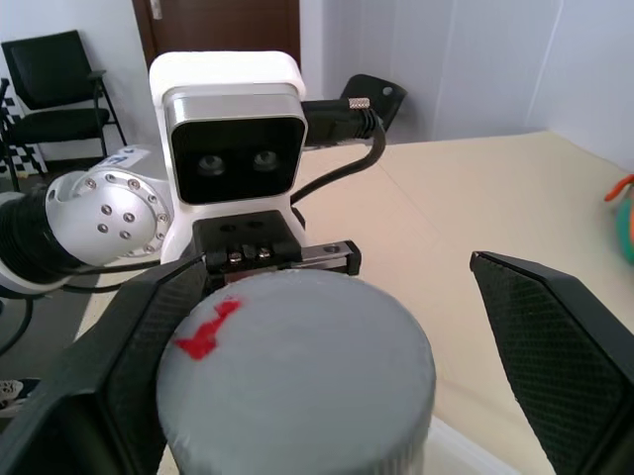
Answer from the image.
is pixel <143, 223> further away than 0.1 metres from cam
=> Yes
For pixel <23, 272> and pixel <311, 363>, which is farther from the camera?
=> The farther one is pixel <23, 272>.
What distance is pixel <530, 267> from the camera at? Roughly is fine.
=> I'd say 0.08 metres.
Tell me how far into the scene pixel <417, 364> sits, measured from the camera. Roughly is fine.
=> Approximately 0.07 metres.
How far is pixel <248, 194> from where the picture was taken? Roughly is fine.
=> The depth is 0.15 metres.
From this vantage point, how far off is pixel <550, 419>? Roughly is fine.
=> Roughly 0.07 metres.
